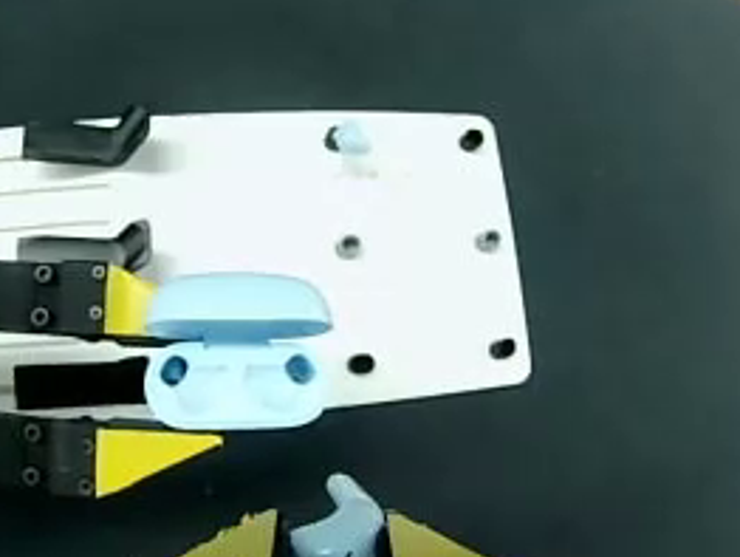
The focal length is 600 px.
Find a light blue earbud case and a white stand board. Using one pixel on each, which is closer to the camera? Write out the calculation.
Light blue earbud case: pixel (238, 391), depth ≈ 15.3 cm
White stand board: pixel (405, 236), depth ≈ 31.7 cm
Comparison: 15.3 < 31.7
Closer to the camera: light blue earbud case
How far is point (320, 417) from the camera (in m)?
0.298
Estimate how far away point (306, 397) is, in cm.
15.7
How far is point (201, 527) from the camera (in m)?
0.277
